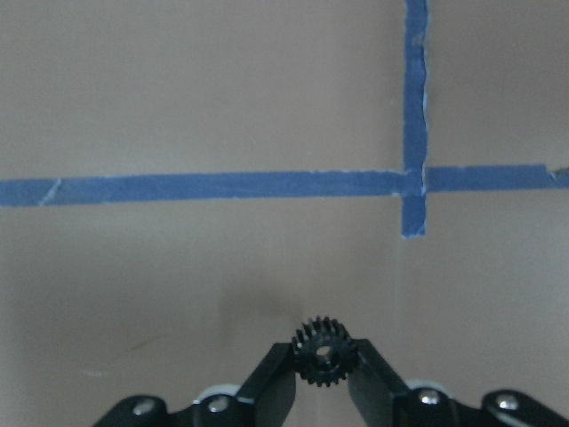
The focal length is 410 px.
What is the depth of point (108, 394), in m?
0.169
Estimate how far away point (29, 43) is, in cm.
14.8
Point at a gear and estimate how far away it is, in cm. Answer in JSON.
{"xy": [324, 350], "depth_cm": 14.2}
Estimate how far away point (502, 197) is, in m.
0.168
